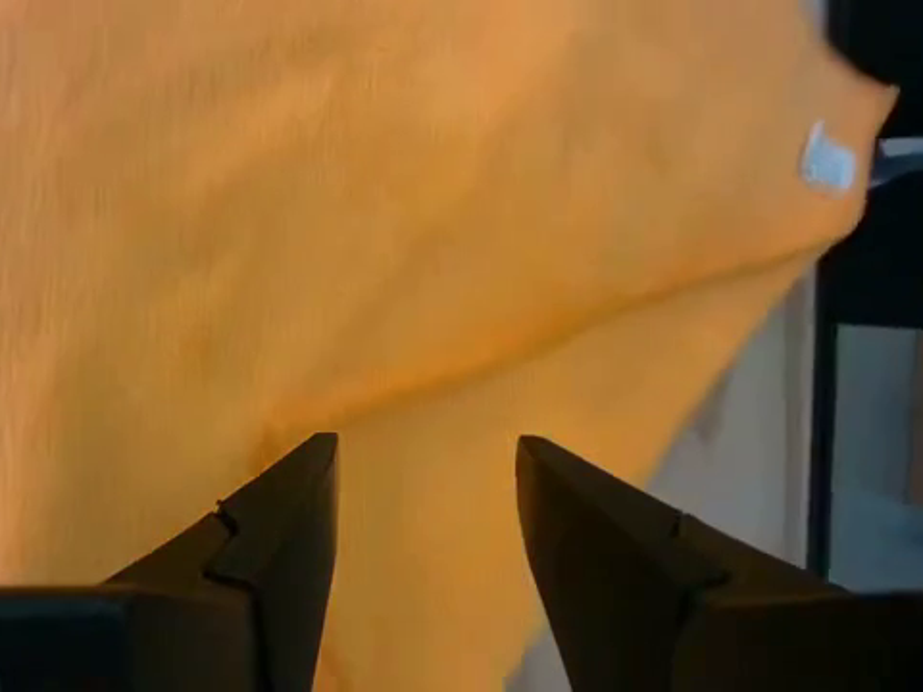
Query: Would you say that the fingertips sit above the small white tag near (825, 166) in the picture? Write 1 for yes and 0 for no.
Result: 0
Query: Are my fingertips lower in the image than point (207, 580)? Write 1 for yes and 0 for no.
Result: 0
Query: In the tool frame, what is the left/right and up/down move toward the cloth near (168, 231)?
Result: left: 1.9 in, then up: 1.4 in
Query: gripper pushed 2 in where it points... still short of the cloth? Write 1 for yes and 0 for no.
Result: 0
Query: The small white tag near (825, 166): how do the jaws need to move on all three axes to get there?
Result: right: 6.5 in, then up: 1.6 in, then forward: 6.0 in
